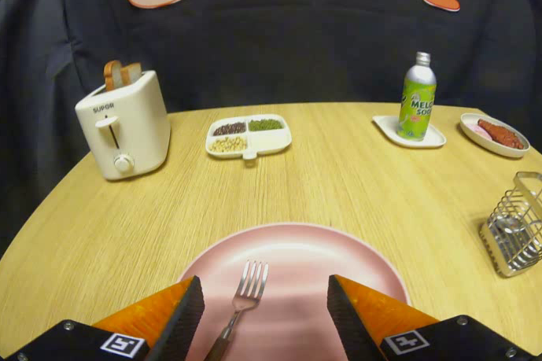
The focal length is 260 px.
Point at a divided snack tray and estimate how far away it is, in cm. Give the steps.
Location: (248, 136)
Edges: (205, 143), (291, 133)
Apparent span = sqrt((291 - 205)**2 + (143 - 133)**2) = 87 px
Physical span ~ 16.6 cm
Depth = focal length * physical span / apparent span = 260 * 16.6 / 87 = 49.6 cm
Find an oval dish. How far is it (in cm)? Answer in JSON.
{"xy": [476, 130], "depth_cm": 43.8}
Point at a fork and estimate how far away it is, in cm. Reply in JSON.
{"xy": [227, 325], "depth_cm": 18.3}
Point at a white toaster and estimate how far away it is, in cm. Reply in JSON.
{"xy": [125, 124], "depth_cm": 35.6}
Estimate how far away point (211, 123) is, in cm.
61.6
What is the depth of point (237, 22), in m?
0.59
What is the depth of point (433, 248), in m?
0.24
